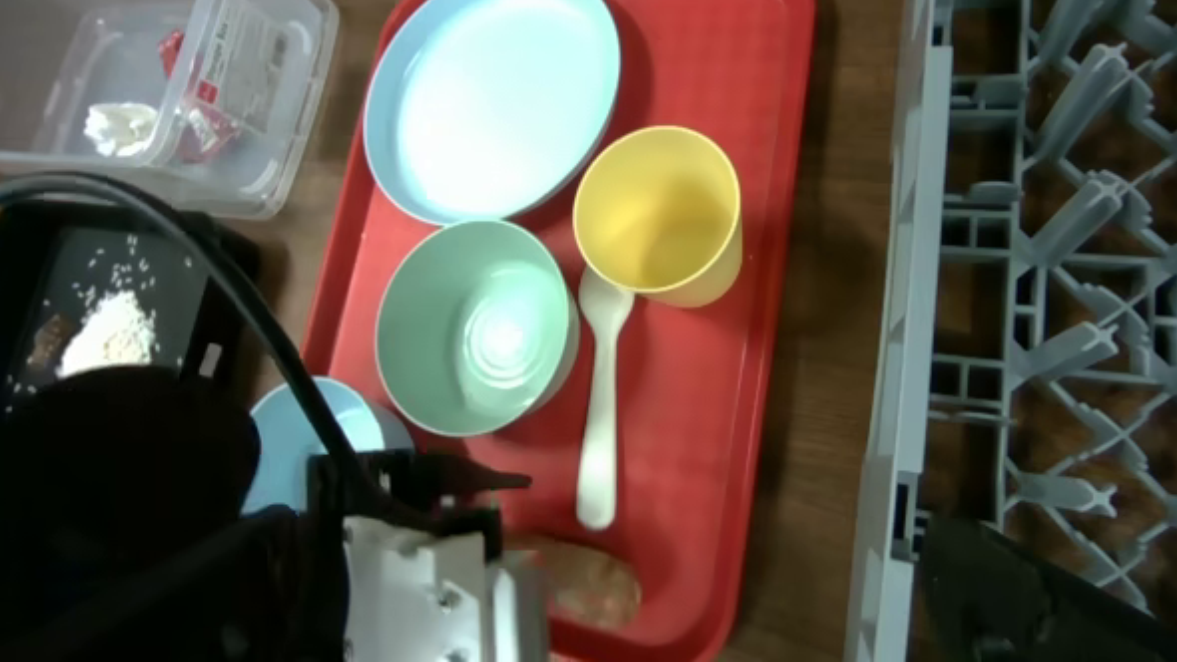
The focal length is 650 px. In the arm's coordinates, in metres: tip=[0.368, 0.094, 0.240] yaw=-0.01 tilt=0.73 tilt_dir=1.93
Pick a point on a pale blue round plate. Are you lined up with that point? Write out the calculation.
Pale blue round plate: pixel (495, 94)
Spot straight below the gripper: (763, 488)
Error right in the image ≈ -0.166 m
Error up in the image ≈ 0.250 m
Image right, in the arm's axes = (cos(yaw), sin(yaw)) = (cos(-0.01), sin(-0.01)) = (1.000, -0.010)
Image up, in the arm's axes = (-sin(yaw), cos(yaw)) = (0.010, 1.000)
Move = error right × image right + error up × image up = -0.166 × (1.000, -0.010) + 0.250 × (0.010, 1.000) = (-0.164, 0.252) m
New position = tip + move = (0.368, 0.094) + (-0.164, 0.252) = (0.204, 0.346) m
Distance to move = √((-0.164)² + 0.252²) = 0.301 m
Lined up (within 0.02 m)? 0.301 ≥ 0.02, so no
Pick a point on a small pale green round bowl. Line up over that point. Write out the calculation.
Small pale green round bowl: pixel (479, 324)
Spot straight below the gripper: (763, 488)
Error right in the image ≈ -0.161 m
Error up in the image ≈ 0.091 m
Image right, in the arm's axes = (cos(yaw), sin(yaw)) = (cos(-0.01), sin(-0.01)) = (1.000, -0.010)
Image up, in the arm's axes = (-sin(yaw), cos(yaw)) = (0.010, 1.000)
Move = error right × image right + error up × image up = -0.161 × (1.000, -0.010) + 0.091 × (0.010, 1.000) = (-0.160, 0.093) m
New position = tip + move = (0.368, 0.094) + (-0.160, 0.093) = (0.208, 0.187) m
Distance to move = √((-0.160)² + 0.093²) = 0.185 m
Lined up already (within 0.02 m)? 0.185 ≥ 0.02, so no
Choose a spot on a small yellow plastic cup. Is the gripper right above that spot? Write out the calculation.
Small yellow plastic cup: pixel (659, 214)
Spot straight below the gripper: (763, 488)
Error right in the image ≈ -0.046 m
Error up in the image ≈ 0.140 m
Image right, in the arm's axes = (cos(yaw), sin(yaw)) = (cos(-0.01), sin(-0.01)) = (1.000, -0.010)
Image up, in the arm's axes = (-sin(yaw), cos(yaw)) = (0.010, 1.000)
Move = error right × image right + error up × image up = -0.046 × (1.000, -0.010) + 0.140 × (0.010, 1.000) = (-0.045, 0.140) m
New position = tip + move = (0.368, 0.094) + (-0.045, 0.140) = (0.323, 0.234) m
Distance to move = √((-0.045)² + 0.140²) = 0.147 m
Lined up (within 0.02 m)? 0.147 ≥ 0.02, so no
